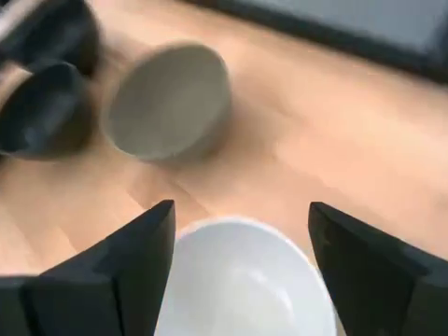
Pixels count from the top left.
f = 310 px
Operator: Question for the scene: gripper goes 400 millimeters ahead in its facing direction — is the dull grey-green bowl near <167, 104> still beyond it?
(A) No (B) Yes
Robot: (A)
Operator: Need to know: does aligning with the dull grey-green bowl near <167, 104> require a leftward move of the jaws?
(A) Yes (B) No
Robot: (A)
